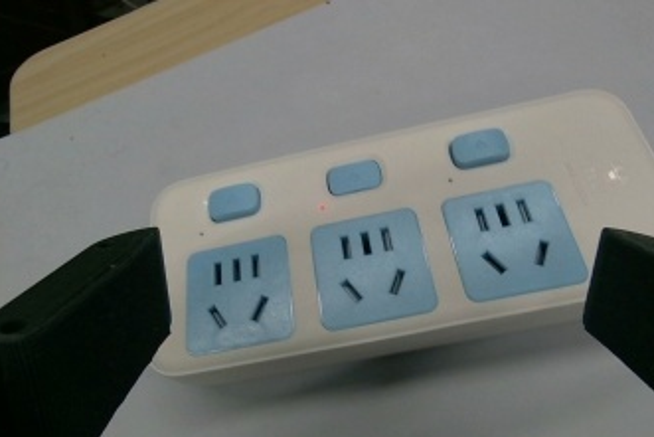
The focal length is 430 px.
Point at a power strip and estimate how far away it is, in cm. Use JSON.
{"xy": [402, 232], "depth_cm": 13.1}
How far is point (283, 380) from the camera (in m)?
0.148
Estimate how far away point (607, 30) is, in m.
0.187
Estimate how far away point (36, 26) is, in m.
1.024
